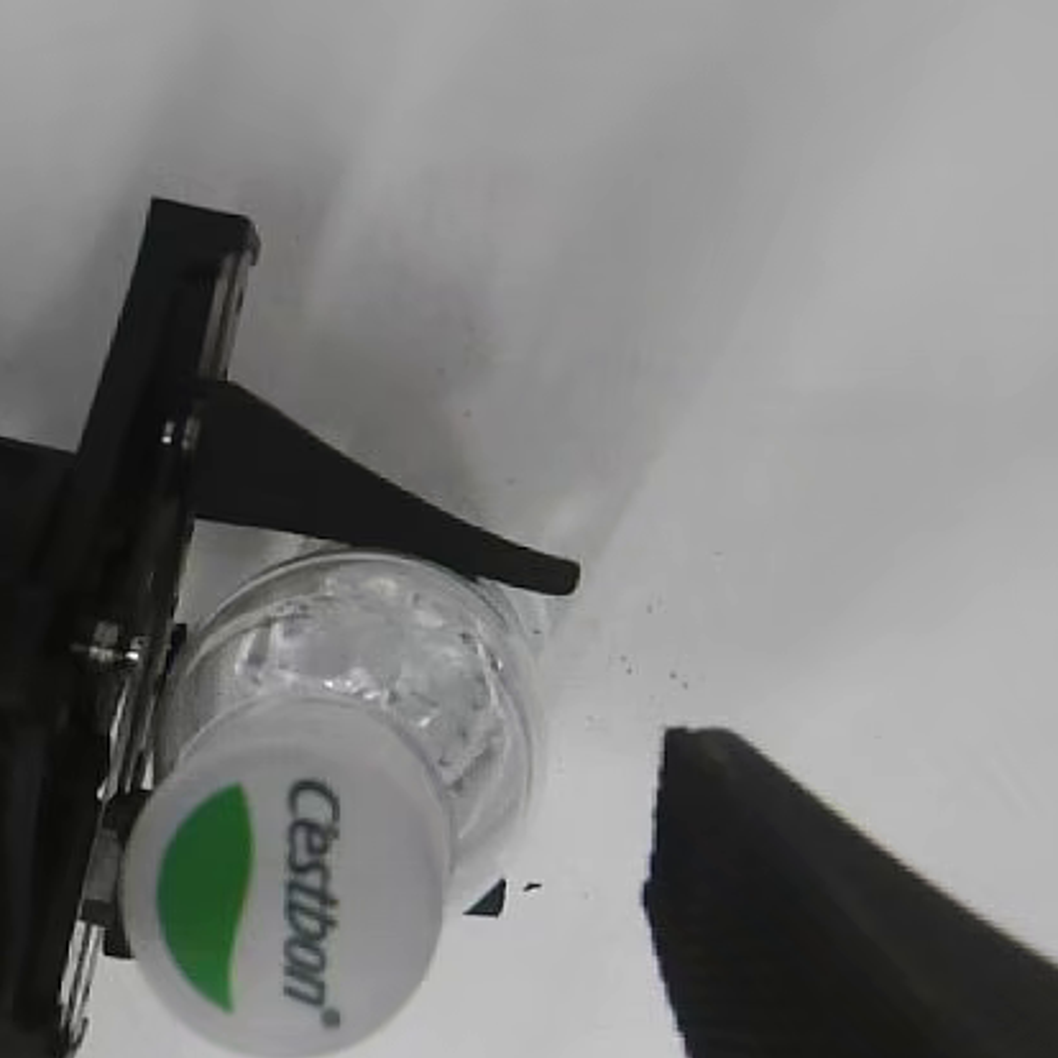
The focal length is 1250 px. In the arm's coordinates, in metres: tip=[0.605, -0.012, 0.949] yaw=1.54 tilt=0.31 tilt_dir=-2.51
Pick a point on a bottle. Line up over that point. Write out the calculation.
Bottle: pixel (379, 678)
Spot straight below the gripper: (333, 829)
Error right in the image ≈ -0.006 m (as if seen from straight overhead; perspective puts the point's pixel right of the landing spot)
Error up in the image ≈ -0.004 m
Image right, in the arm's axes = (cos(yaw), sin(yaw)) = (cos(1.54), sin(1.54)) = (0.031, 1.000)
Image up, in the arm's axes = (-sin(yaw), cos(yaw)) = (-1.000, 0.031)
Move = error right * image right + error up * image up = -0.006 * (0.031, 1.000) + (-0.004) * (-1.000, 0.031) = (0.004, -0.006) m
Goal = tip + move = (0.605, -0.012) + (0.004, -0.006) = (0.609, -0.018) m
Distance to move = sqrt(0.004^2 + (-0.006)^2) = 0.007 m
Already lined up (within 0.02 m)? 0.007 < 0.02, so yes
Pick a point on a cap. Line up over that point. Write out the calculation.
Cap: pixel (284, 898)
Spot straight below the gripper: (333, 829)
Error right in the image ≈ -0.003 m
Error up in the image ≈ -0.003 m
Image right, in the arm's axes = (cos(yaw), sin(yaw)) = (cos(1.54), sin(1.54)) = (0.031, 1.000)
Image up, in the arm's axes = (-sin(yaw), cos(yaw)) = (-1.000, 0.031)
Move = error right * image right + error up * image up = -0.003 * (0.031, 1.000) + (-0.003) * (-1.000, 0.031) = (0.003, -0.003) m
Goal = tip + move = (0.605, -0.012) + (0.003, -0.003) = (0.608, -0.015) m
Distance to move = sqrt(0.003^2 + (-0.003)^2) = 0.004 m
Already lined up (within 0.02 m)? 0.004 < 0.02, so yes
